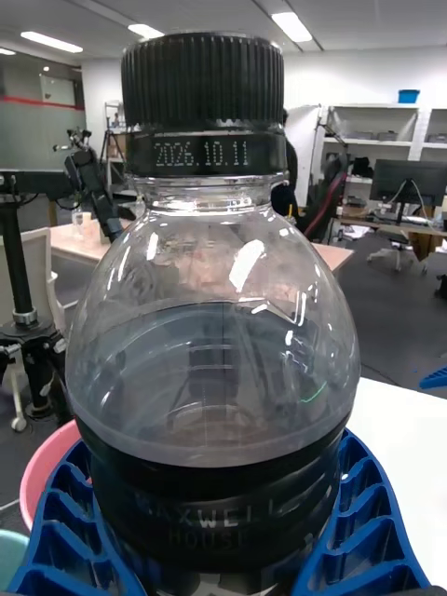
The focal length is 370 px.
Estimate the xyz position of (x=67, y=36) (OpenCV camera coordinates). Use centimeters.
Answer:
(-252.2, -431.2, 592.7)

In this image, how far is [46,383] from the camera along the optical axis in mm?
793

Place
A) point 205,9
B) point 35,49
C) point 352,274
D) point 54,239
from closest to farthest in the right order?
point 54,239
point 352,274
point 205,9
point 35,49

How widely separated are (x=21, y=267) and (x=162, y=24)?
5912 millimetres

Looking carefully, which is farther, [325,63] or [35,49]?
[35,49]

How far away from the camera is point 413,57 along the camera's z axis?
5285mm

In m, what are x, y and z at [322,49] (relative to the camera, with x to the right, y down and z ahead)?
(1.593, -3.946, 5.708)

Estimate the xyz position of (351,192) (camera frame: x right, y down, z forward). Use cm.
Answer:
(216.6, -179.8, 607.5)

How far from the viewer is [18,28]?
5.717 meters

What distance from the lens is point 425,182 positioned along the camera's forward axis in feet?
10.157

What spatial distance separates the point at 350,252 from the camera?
2.171 m

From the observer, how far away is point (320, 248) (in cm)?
228.5

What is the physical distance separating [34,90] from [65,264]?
14.994 feet

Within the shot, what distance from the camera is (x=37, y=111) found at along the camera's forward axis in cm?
674.4

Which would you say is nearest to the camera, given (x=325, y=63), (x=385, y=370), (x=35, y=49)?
(x=385, y=370)

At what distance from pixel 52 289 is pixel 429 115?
18.575 ft

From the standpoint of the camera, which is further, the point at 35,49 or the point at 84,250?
the point at 35,49

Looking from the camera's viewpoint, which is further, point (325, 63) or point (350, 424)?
point (325, 63)

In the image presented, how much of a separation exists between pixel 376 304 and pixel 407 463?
3.008m

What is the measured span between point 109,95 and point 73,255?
6.776 m

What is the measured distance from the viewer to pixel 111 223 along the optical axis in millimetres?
710

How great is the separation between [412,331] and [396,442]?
8.479 ft

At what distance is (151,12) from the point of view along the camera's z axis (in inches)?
186.34
